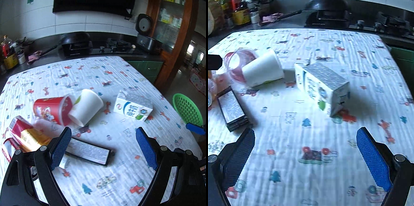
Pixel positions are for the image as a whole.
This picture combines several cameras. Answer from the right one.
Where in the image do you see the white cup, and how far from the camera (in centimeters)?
(263,69), 30.1 centimeters

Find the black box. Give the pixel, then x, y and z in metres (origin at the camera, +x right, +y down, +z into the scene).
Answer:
(232, 108), at (-0.155, 0.013, 0.258)

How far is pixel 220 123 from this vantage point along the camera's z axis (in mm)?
255

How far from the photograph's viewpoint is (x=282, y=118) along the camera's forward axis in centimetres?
26.8

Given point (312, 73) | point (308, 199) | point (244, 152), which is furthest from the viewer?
point (312, 73)

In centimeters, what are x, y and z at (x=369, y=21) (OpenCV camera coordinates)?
(40.4, -53.5, 80.9)

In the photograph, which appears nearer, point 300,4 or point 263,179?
point 263,179

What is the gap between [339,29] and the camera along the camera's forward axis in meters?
0.649

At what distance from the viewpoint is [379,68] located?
381 millimetres

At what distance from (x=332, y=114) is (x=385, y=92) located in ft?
0.493

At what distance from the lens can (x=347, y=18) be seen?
761 mm

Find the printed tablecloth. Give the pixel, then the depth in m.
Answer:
[305,130], 0.249 m

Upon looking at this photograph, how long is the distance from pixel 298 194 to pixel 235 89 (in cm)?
28.0

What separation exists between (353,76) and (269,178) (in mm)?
297

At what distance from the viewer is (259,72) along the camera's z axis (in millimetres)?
300

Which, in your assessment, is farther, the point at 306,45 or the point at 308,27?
the point at 308,27

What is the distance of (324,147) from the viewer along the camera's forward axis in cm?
22.6

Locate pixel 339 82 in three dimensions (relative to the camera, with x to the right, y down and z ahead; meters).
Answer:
(0.046, -0.033, 0.234)

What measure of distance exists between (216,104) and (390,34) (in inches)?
33.72

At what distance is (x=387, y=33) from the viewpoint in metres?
0.662

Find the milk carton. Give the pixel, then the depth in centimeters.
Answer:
(324, 85), 23.2 centimeters
